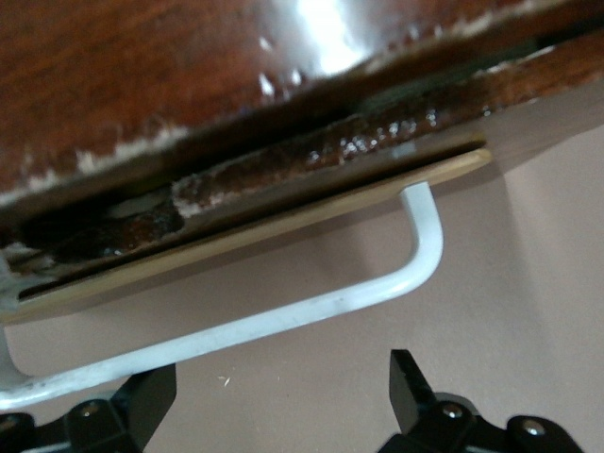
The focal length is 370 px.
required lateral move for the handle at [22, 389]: Left
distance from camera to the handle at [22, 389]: 4.4 in
